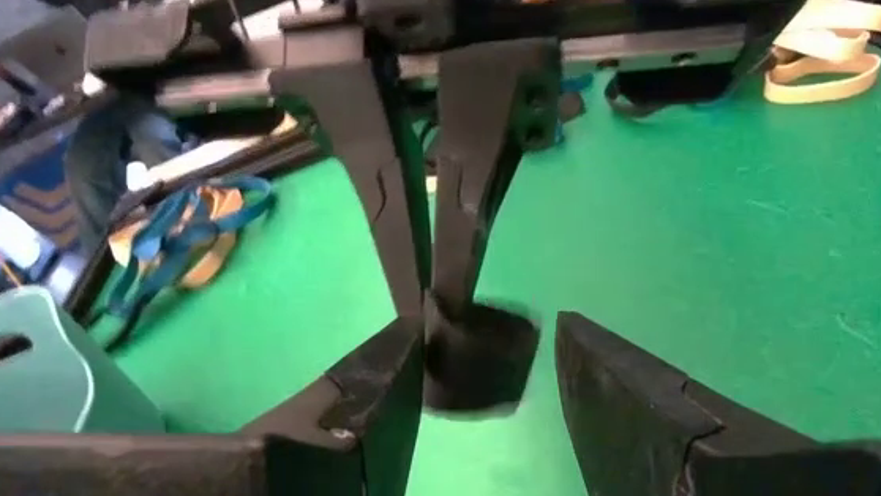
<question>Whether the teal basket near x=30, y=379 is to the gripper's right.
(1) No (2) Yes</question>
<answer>(1) No</answer>
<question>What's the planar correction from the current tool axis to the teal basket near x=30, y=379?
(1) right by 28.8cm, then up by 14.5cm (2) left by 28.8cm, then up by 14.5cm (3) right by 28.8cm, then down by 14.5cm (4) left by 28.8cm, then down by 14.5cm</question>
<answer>(4) left by 28.8cm, then down by 14.5cm</answer>
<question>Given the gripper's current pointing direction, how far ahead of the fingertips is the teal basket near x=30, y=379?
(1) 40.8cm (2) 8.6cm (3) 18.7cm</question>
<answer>(3) 18.7cm</answer>
